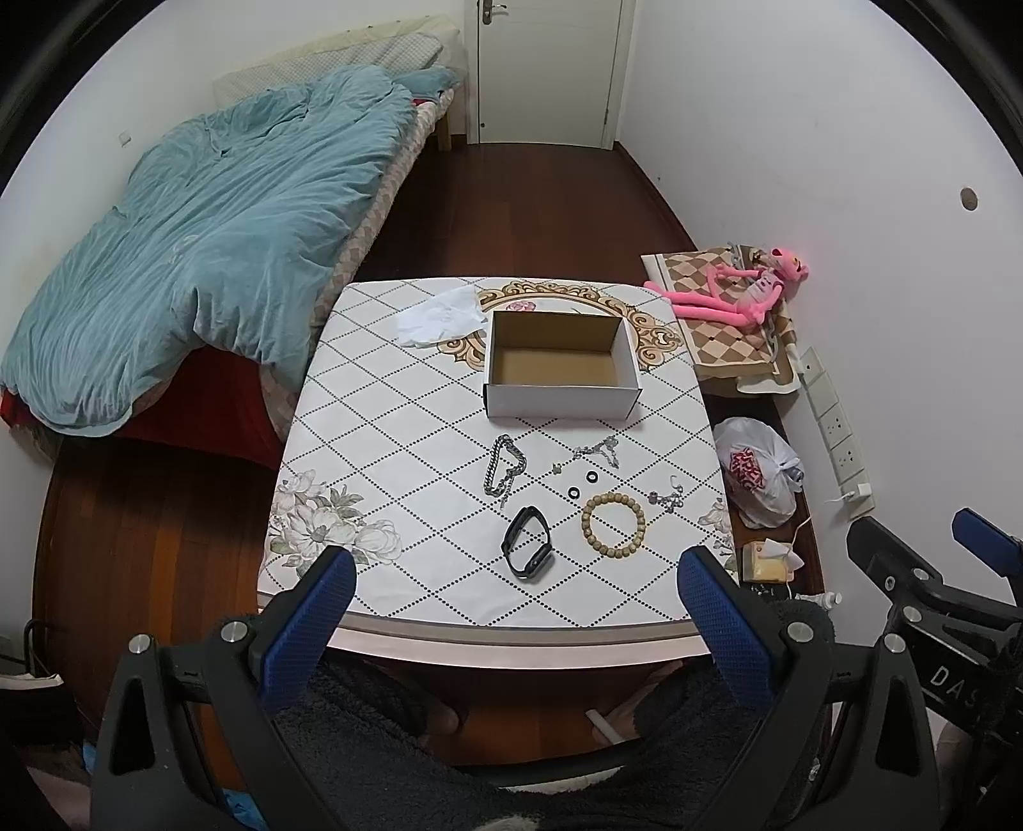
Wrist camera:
Question: How far away does the pink plush toy sit from the point where this was shot?
(A) 763 millimetres (B) 1618 millimetres
Answer: A

Question: nearer the camera? the white cloth located at (449, 316) or the white plastic bag
(A) the white cloth (B) the white plastic bag
Answer: A

Question: how long the white cloth located at (449, 316) is?
(A) 132 millimetres (B) 191 millimetres (C) 276 millimetres (D) 399 millimetres
Answer: A

